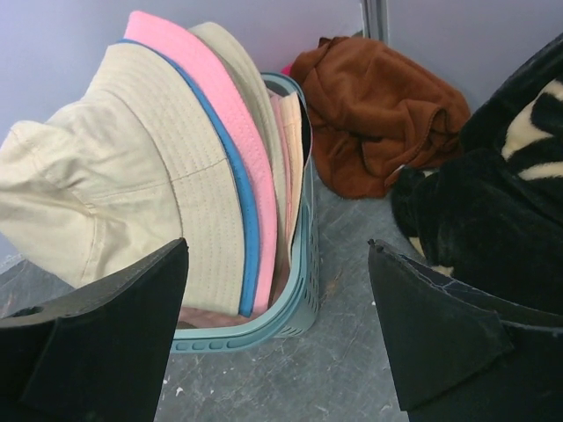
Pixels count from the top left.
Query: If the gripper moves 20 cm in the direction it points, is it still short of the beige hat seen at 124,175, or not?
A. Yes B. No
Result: B
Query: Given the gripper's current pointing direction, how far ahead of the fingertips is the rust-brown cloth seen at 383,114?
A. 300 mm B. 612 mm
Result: A
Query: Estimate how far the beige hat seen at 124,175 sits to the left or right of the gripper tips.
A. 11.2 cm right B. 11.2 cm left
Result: B
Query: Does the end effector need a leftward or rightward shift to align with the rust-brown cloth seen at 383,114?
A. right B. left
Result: A
